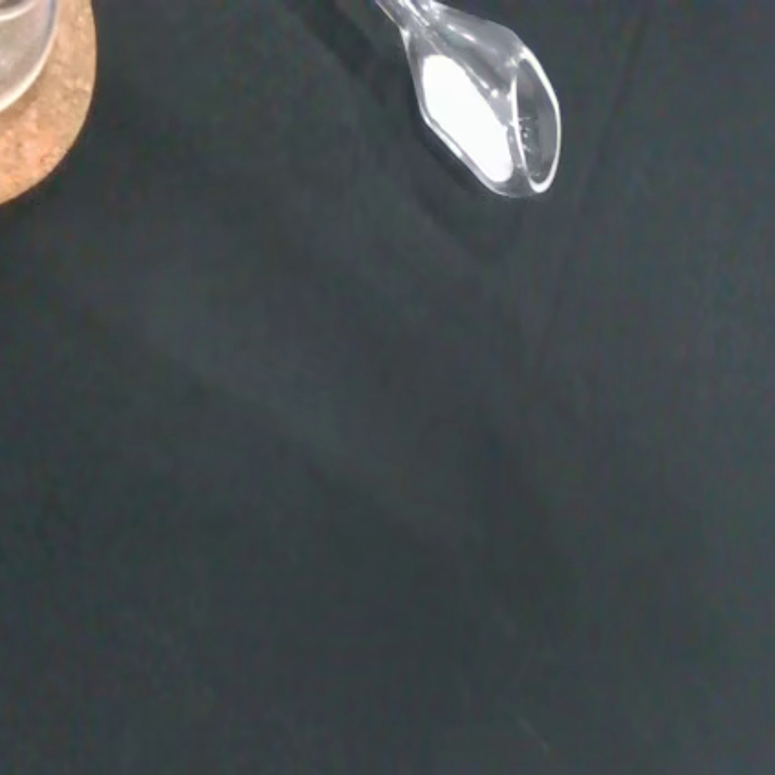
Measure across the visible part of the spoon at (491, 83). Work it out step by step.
Real size ≈ 3.8 cm
Opposite edges: (421, 112), (540, 64)
Size in pixels = √((540 − 421)² + (112 − 64)²) = 128 px
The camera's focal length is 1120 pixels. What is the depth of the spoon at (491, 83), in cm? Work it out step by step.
Distance = focal length × real size / size in pixels = 1120 × 3.8 / 128 = 33.2 cm
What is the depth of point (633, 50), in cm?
41.4
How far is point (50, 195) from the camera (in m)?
0.251
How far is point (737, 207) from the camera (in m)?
0.464
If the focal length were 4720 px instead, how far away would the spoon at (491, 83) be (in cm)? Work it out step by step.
Distance = focal length × real size / size in pixels = 4720 × 3.8 / 128 = 140.1 cm
